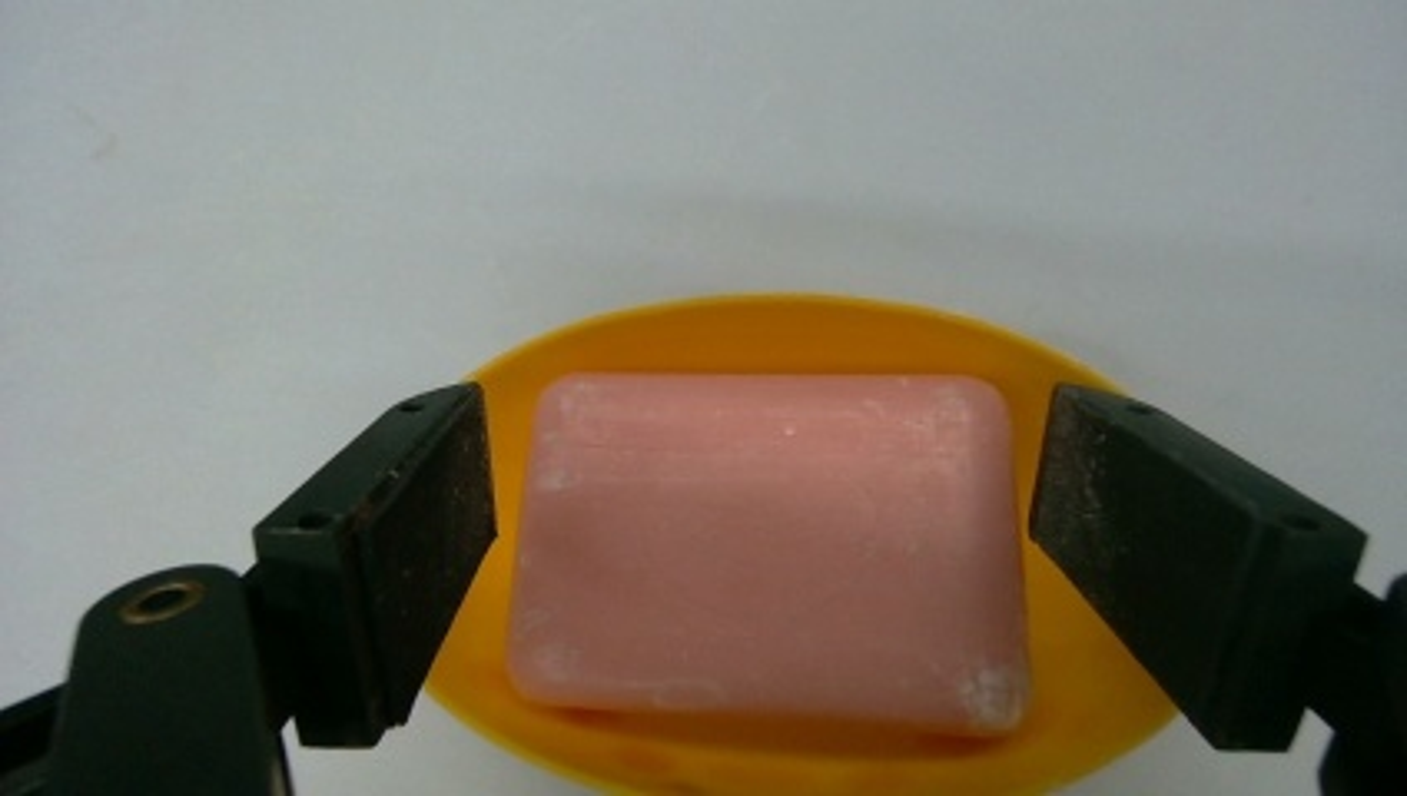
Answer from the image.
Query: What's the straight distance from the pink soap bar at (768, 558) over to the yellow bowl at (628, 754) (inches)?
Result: 1.3
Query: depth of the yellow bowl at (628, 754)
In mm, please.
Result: 101
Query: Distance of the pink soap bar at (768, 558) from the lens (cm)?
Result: 10.3
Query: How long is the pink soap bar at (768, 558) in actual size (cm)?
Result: 7.2
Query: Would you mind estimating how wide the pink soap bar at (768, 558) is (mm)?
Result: 48
